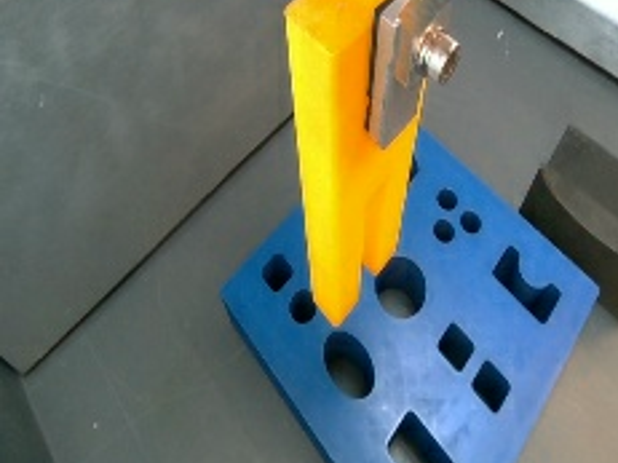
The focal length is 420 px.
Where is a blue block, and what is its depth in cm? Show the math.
Pixel: (426, 400)
Edges: (313, 441), (528, 225)
Apparent size = √((528 - 313)² + (441 - 225)²) = 305 px
Actual size ≈ 23.2 cm
Distance from the camera = focal length · actual size / apparent size = 420 · 23.2 / 305 = 31.9 cm
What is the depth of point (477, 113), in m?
0.50
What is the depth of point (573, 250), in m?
0.38
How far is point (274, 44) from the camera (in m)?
0.47
